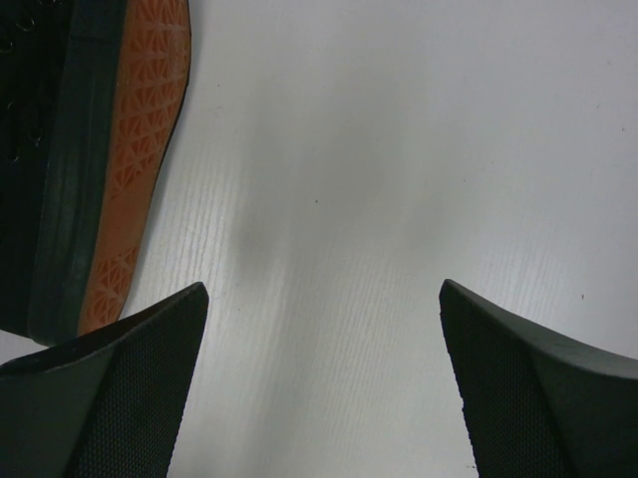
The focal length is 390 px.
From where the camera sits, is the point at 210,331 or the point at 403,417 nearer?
the point at 210,331

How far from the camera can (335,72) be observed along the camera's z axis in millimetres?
272

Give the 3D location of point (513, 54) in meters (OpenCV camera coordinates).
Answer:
(0.142, -0.140, 0.290)

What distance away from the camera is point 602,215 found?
1.027 ft

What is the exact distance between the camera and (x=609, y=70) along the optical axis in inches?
11.92

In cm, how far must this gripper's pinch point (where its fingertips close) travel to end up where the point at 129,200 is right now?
13.3

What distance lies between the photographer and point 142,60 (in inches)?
7.42

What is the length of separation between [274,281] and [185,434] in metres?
0.128

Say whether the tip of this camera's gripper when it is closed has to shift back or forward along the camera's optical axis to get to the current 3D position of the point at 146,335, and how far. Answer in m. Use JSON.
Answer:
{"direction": "back", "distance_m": 0.050}

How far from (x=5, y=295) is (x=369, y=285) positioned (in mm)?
224

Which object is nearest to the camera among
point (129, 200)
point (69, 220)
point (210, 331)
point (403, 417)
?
point (69, 220)

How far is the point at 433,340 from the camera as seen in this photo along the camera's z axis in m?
0.300

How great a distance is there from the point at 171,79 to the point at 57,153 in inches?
3.09

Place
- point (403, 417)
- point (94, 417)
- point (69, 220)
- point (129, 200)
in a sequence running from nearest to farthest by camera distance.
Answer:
point (94, 417), point (69, 220), point (129, 200), point (403, 417)

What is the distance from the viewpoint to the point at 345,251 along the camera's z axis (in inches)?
11.20

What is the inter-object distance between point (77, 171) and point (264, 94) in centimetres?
13.2

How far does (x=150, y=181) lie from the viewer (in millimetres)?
237

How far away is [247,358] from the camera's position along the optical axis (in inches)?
11.06

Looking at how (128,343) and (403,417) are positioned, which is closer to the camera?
(128,343)

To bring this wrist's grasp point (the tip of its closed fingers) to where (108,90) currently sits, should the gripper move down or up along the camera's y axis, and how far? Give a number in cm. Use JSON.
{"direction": "up", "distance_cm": 8.6}

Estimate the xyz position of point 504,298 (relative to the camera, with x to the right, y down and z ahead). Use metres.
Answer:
(0.142, 0.045, 0.306)

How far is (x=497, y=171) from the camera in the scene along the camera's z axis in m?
0.296

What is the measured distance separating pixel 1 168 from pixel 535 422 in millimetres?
261

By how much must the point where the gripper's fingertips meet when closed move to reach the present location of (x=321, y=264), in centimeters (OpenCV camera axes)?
(-0.1, -0.1, 13.4)

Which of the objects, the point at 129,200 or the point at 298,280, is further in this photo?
the point at 298,280

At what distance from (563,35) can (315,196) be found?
0.227 metres

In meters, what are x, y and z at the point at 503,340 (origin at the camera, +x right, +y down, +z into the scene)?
(0.043, 0.024, 0.093)
